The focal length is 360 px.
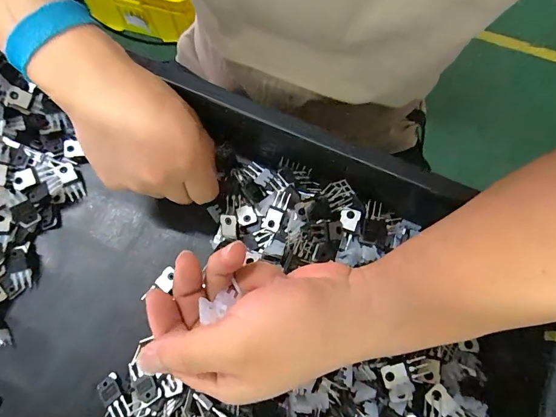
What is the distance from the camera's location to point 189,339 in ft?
0.583

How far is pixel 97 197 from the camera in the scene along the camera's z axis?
331 millimetres

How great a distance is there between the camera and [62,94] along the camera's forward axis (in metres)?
0.248

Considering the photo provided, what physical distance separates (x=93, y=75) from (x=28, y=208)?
0.148 metres

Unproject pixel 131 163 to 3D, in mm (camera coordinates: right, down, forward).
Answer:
(-100, -30, 248)

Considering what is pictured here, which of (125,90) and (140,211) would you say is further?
(140,211)

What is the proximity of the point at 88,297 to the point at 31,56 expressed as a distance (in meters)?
0.184

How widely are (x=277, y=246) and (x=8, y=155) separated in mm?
242

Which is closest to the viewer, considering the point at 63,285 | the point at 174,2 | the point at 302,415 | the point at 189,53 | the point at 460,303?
the point at 460,303

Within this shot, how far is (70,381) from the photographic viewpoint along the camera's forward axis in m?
0.280

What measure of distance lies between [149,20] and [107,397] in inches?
49.39

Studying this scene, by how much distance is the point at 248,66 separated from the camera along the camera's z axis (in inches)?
14.52

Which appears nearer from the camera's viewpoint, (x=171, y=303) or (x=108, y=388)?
(x=171, y=303)

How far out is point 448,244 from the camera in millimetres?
212

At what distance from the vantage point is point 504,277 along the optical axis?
201mm

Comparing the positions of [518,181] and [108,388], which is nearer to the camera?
[518,181]

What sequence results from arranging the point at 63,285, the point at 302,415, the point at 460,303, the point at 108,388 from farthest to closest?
the point at 63,285 → the point at 108,388 → the point at 302,415 → the point at 460,303

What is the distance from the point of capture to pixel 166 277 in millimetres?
303

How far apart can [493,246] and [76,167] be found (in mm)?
340

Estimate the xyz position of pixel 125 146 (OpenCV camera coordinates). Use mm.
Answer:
(-103, -41, 244)

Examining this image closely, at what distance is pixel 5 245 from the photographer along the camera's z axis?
297 mm

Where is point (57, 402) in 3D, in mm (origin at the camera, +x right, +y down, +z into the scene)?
(-167, 147, 275)
